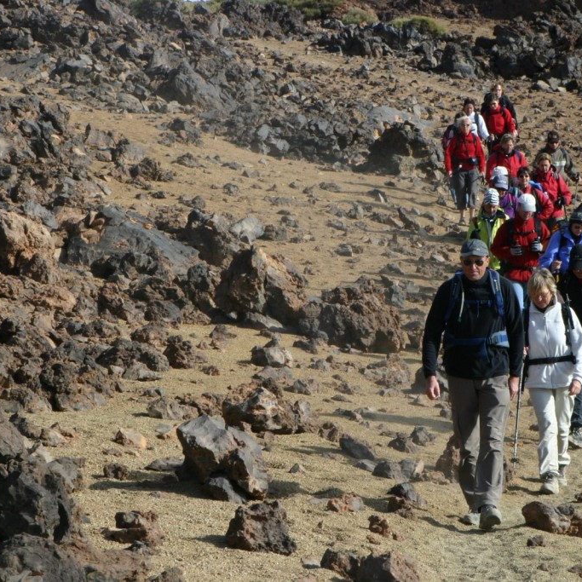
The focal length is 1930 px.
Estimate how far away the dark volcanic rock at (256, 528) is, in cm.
1011.7
